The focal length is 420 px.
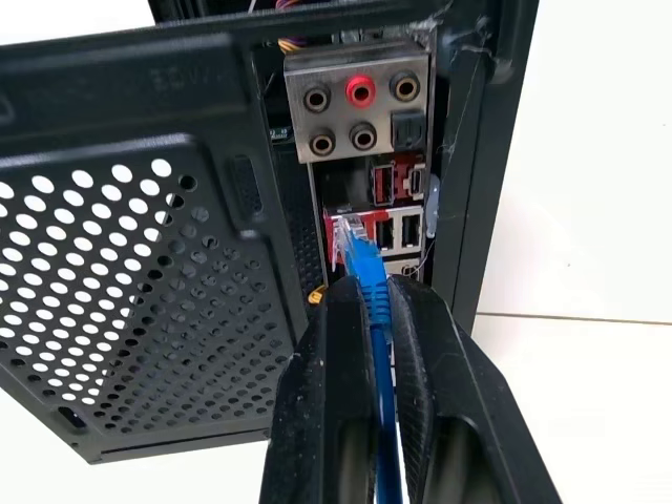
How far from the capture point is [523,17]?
0.09 meters

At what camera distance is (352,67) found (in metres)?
0.10

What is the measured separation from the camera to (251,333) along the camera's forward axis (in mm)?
145

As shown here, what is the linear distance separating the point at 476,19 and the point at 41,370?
173 mm

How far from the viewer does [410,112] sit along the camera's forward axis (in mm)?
110

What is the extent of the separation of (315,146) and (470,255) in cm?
6.6

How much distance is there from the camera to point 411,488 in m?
0.07

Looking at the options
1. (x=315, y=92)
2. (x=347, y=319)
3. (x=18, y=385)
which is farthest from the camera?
(x=18, y=385)

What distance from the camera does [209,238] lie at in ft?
0.39

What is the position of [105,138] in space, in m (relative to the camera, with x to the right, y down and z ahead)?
(-0.053, -0.027, 0.097)

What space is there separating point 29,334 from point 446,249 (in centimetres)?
14.0

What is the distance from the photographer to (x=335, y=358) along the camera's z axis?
6.6cm

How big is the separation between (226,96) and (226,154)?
1.5 cm

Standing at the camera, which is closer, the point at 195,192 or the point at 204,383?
the point at 195,192

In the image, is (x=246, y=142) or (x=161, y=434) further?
(x=161, y=434)

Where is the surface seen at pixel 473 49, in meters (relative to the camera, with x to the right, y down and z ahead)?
(0.034, -0.049, 0.099)

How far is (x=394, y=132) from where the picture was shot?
0.366 feet
